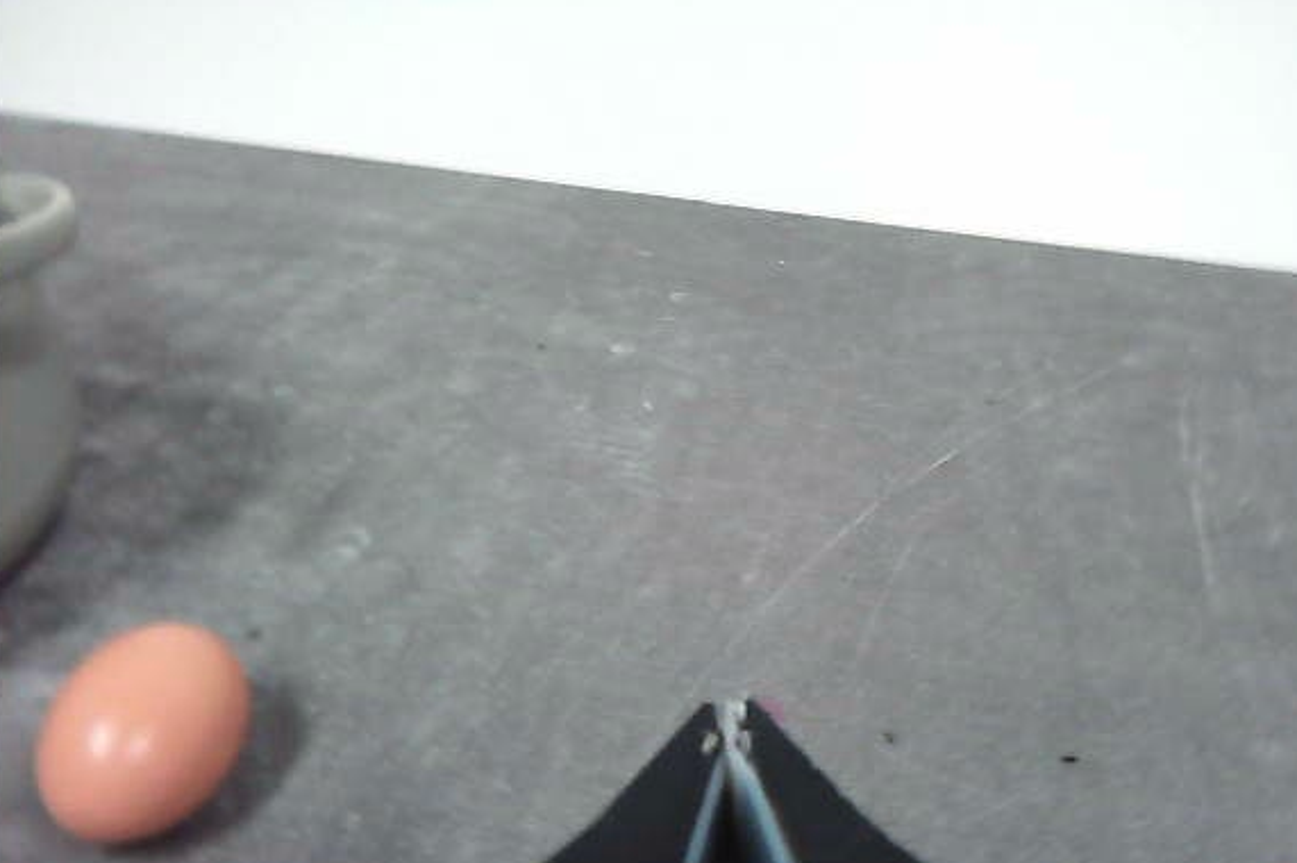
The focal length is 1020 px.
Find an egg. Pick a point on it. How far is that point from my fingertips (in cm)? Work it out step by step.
Where the fingertips would meet: pixel (728, 727), depth ≈ 13.4 cm
Egg: pixel (141, 730), depth ≈ 23.8 cm
Ahead = object depth − fingertip depth = 23.8 − 13.4 = 10.4 cm
Right of the fingertips ≈ -13.5 cm
Down from the fingertips ≈ 2.0 cm
Straight-line distance = √(ahead² + right² + down²) = √(10.4² + (-13.5)² + 2.0²) = 17.2 cm
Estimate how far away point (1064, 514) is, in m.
0.42
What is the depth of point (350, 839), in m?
0.26
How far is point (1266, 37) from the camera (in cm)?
65.3
